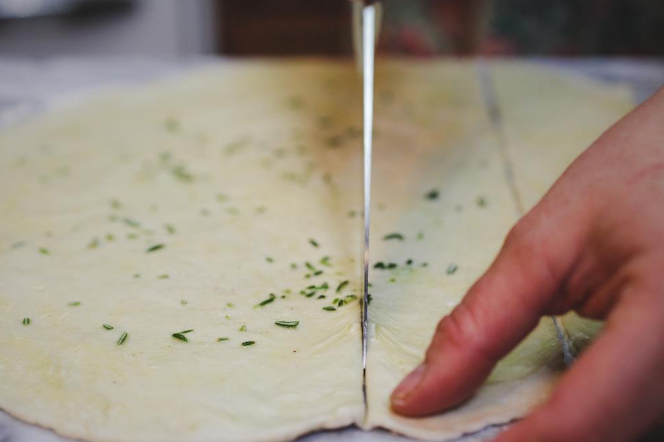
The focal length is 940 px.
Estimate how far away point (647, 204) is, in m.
0.222
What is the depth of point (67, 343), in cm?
27.8
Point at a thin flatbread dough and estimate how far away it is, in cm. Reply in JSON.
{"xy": [466, 221], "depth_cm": 35.0}
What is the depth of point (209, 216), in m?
0.353
